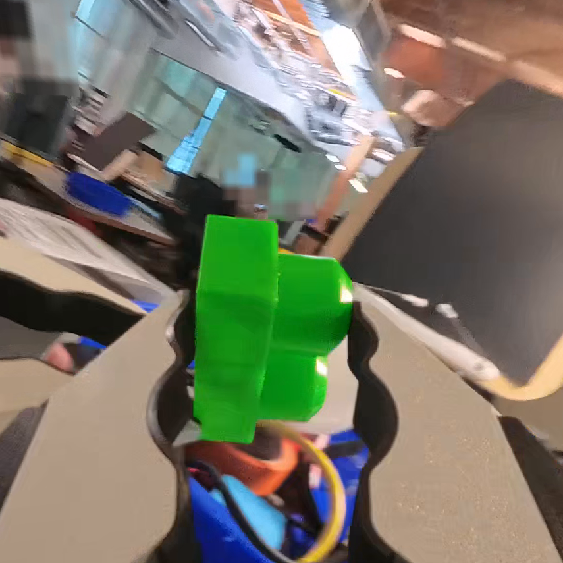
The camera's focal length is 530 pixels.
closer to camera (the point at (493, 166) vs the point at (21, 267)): point at (21, 267)
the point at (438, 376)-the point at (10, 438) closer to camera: point at (10, 438)
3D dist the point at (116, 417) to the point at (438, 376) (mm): 61
